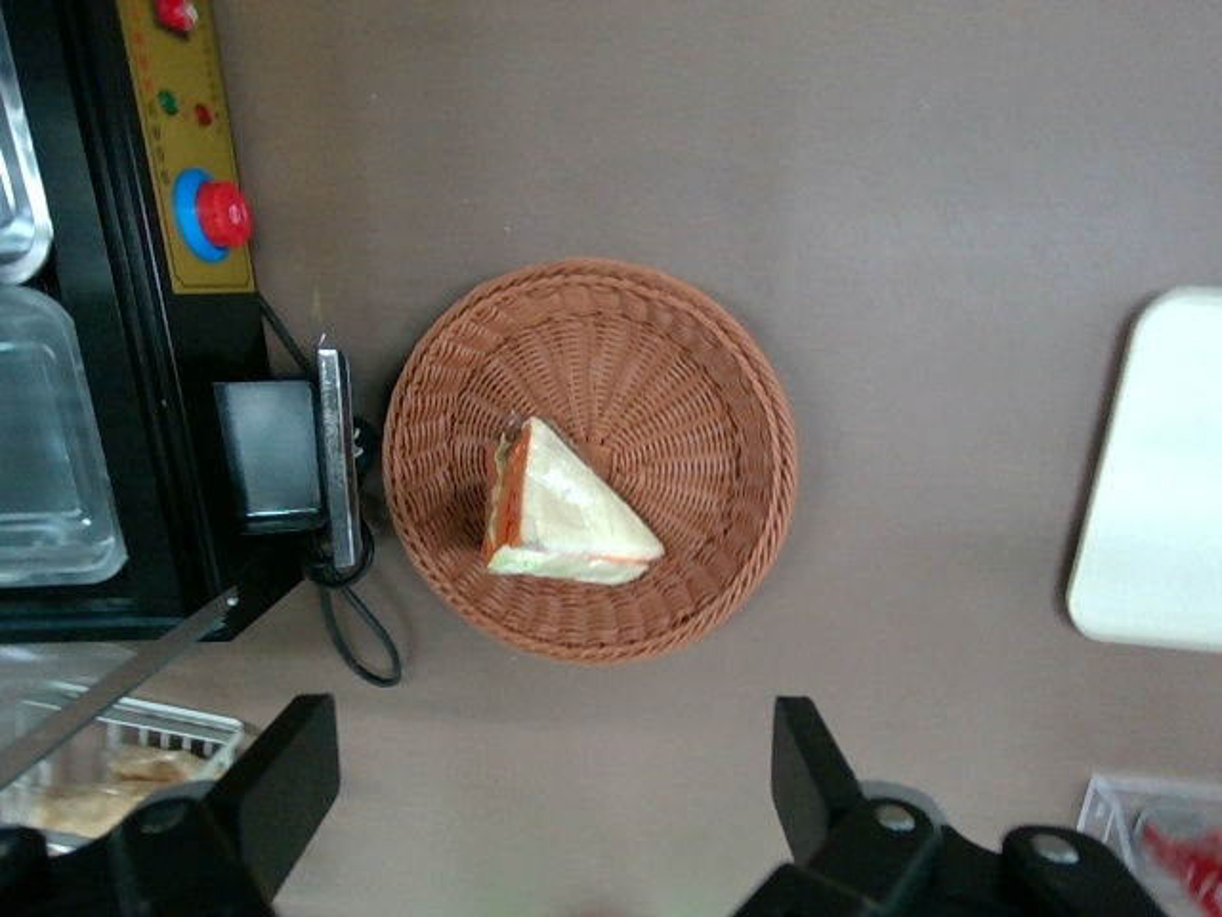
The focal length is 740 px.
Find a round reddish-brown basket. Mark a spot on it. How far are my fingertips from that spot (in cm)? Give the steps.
Where the fingertips would meet: pixel (561, 706), depth ≈ 16.3 cm
Round reddish-brown basket: pixel (686, 384), depth ≈ 53.8 cm
Forward = object depth - fingertip depth = 53.8 - 16.3 = 37.5 cm
Right of the fingertips ≈ 6.3 cm
Down from the fingertips ≈ -11.3 cm
Distance = √(forward² + right² + down²) = √(37.5² + 6.3² + (-11.3)²) = 39.7 cm
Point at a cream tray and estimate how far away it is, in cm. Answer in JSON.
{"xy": [1154, 478], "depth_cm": 55.0}
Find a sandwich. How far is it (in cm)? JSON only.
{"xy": [558, 512], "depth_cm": 48.6}
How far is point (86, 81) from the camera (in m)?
0.41
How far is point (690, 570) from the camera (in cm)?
56.8
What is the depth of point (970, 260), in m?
0.52
